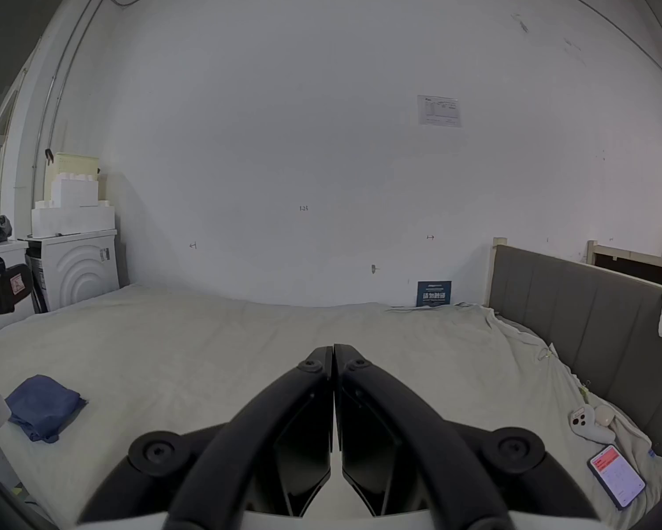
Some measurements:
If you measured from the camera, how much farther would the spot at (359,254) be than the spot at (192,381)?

634 millimetres

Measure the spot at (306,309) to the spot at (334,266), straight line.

245 millimetres

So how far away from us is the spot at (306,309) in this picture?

1143 millimetres

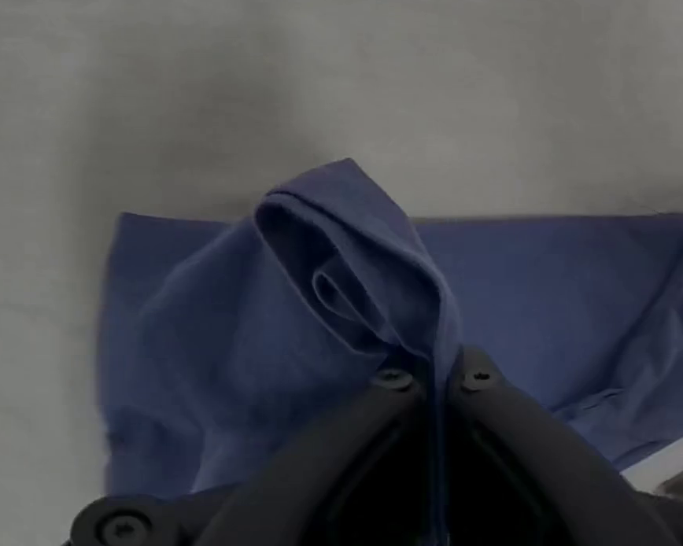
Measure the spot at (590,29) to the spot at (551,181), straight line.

171 millimetres

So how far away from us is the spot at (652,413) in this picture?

240 millimetres

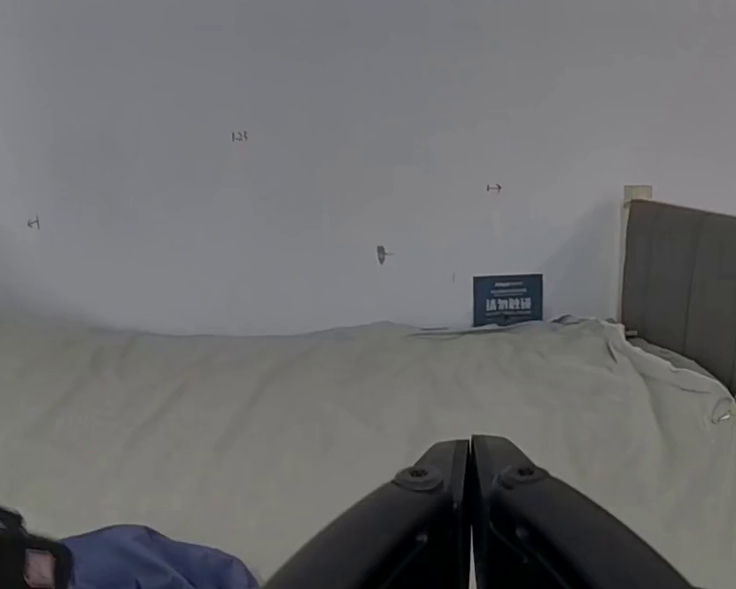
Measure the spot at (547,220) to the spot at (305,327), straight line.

663 millimetres

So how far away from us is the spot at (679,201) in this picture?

1143 millimetres

